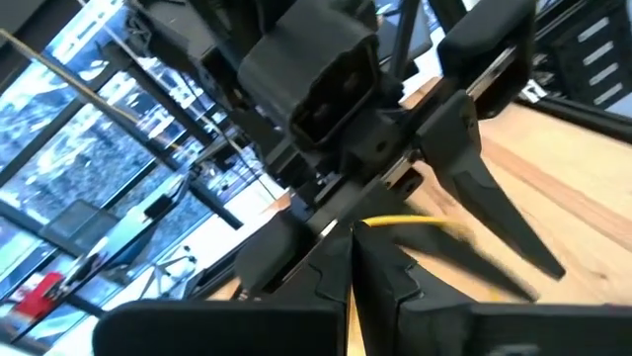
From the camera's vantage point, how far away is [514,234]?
128 mm

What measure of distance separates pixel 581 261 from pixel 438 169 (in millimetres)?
239

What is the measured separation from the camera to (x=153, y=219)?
185.4cm

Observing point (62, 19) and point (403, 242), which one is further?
point (62, 19)

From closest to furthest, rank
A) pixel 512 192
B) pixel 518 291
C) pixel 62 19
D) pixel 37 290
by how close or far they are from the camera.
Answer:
1. pixel 518 291
2. pixel 512 192
3. pixel 37 290
4. pixel 62 19

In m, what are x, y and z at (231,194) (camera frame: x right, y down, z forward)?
(-0.763, 0.115, 2.796)

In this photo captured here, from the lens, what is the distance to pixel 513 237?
0.128m

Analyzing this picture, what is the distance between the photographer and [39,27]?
245.0 cm

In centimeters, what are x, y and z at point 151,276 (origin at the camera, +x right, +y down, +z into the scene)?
(-174.0, 99.0, 330.2)

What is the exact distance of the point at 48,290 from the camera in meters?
2.095

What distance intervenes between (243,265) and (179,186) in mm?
1963

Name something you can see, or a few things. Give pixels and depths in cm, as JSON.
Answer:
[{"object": "yellow crayon", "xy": [405, 221], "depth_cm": 14.3}]

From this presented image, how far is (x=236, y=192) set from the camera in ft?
9.196

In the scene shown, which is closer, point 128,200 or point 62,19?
point 62,19

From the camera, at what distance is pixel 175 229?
134.07 inches

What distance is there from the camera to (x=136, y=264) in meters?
3.395

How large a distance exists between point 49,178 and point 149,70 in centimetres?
313.8

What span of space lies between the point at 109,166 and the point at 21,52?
1164mm
